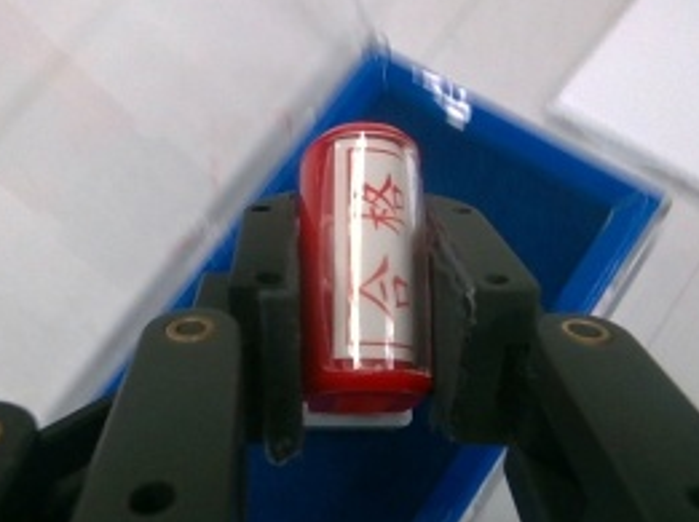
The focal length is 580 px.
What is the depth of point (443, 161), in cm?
14.5
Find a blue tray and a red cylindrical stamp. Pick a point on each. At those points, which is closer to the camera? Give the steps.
Blue tray: pixel (357, 509), depth: about 12.5 cm
Red cylindrical stamp: pixel (365, 290), depth: about 9.6 cm
Depths: 9.6 < 12.5
Closer to the camera: red cylindrical stamp
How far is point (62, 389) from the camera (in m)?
0.155
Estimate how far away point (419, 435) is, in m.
0.127
